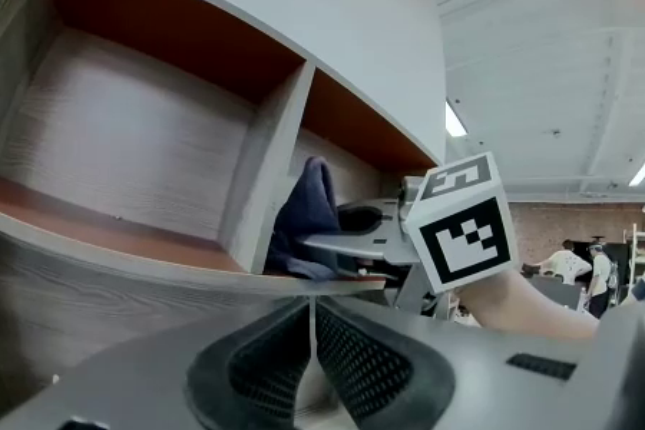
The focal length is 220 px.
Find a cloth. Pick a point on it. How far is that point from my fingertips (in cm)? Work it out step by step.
Where the fingertips would meet: at (329, 290), depth ≈ 11.0 cm
Cloth: at (308, 212), depth ≈ 20.4 cm
Forward = object depth - fingertip depth = 20.4 - 11.0 = 9.4 cm
Right of the fingertips ≈ -1.3 cm
Down from the fingertips ≈ -3.3 cm
Total distance = √(forward² + right² + down²) = √(9.4² + (-1.3)² + (-3.3)²) = 10.0 cm
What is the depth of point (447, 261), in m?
0.127
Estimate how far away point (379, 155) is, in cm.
39.2
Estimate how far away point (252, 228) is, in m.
0.180
